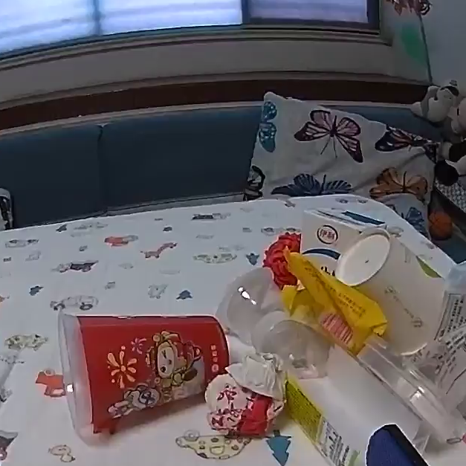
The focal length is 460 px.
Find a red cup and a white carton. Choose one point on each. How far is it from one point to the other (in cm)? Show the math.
Red cup: pixel (125, 365), depth ≈ 29.3 cm
White carton: pixel (327, 230), depth ≈ 35.3 cm
Difference in the image plane ≈ 18.3 cm
Depth difference = 35.3 − 29.3 = 6.0 cm
Straight-line distance = √(difference in the image plane² + depth difference²) = √(18.3² + 6.0²) = 19.3 cm
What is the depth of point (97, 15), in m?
1.798
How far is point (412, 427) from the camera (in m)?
0.258
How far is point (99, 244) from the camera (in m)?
0.609
